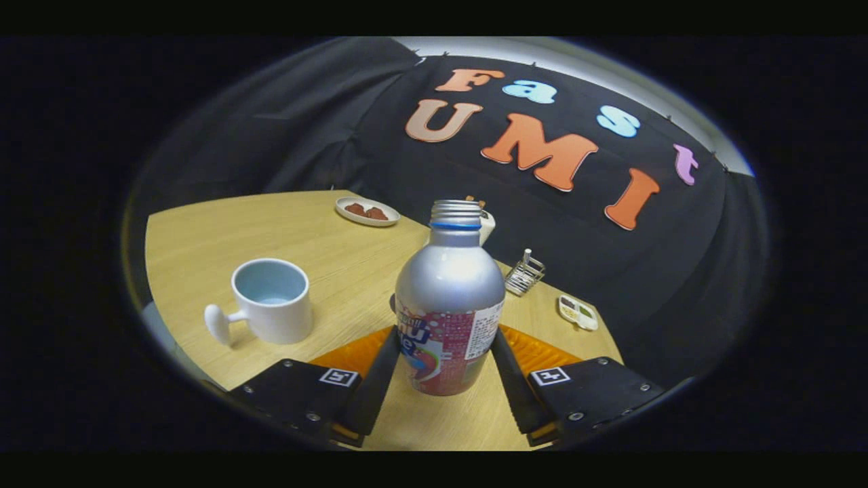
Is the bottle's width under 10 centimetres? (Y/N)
Y.
